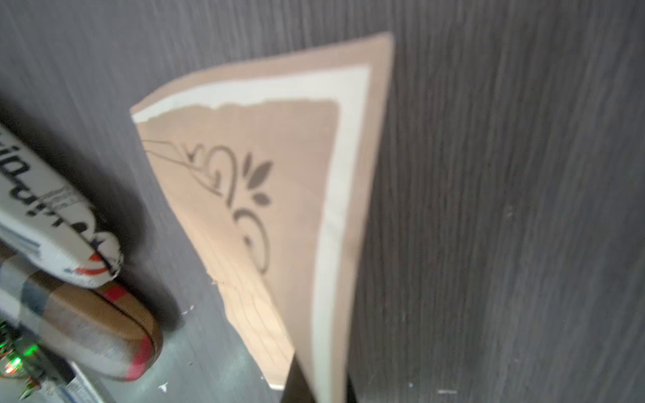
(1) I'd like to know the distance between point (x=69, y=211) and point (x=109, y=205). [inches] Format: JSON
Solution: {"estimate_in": 0.6}
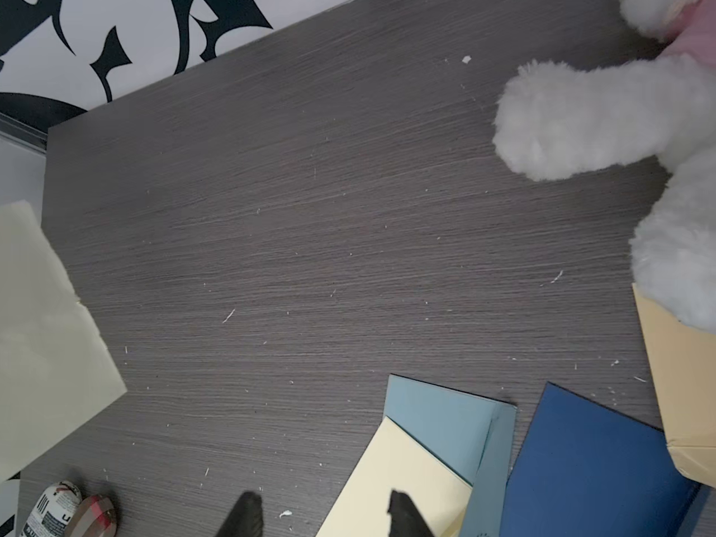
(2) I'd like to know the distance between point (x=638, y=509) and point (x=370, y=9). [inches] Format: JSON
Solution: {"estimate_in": 19.6}
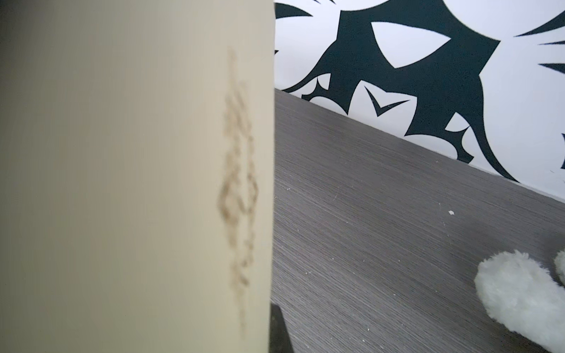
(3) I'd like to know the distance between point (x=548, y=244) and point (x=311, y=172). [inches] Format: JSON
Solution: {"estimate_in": 13.9}
